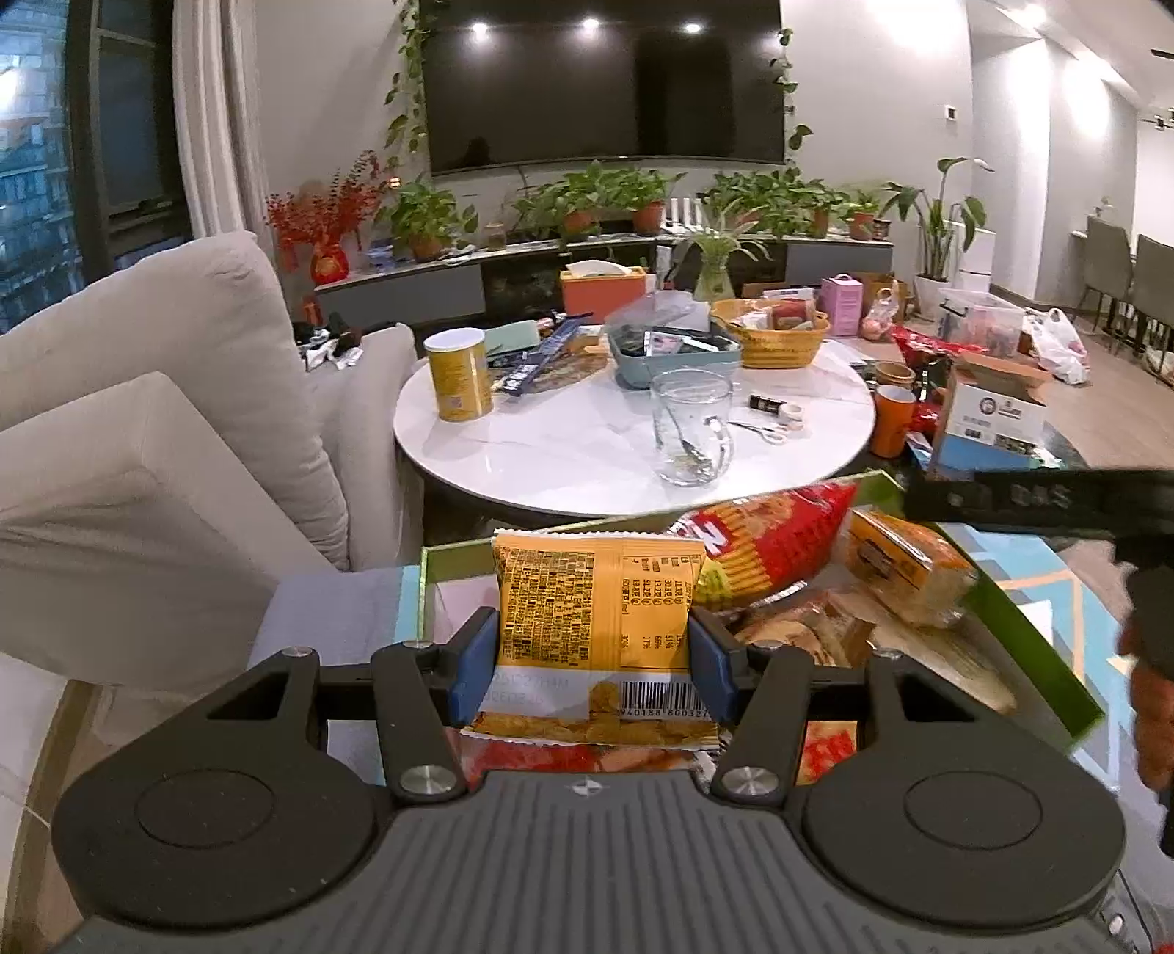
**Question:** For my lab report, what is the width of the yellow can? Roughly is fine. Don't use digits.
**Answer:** eight centimetres

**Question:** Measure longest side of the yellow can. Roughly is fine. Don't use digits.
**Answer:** thirteen centimetres

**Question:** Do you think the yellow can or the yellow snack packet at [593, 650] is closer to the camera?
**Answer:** the yellow snack packet

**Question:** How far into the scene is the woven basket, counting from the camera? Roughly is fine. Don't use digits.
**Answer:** eighty-two centimetres

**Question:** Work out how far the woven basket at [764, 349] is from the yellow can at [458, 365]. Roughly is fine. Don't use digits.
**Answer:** forty-seven centimetres

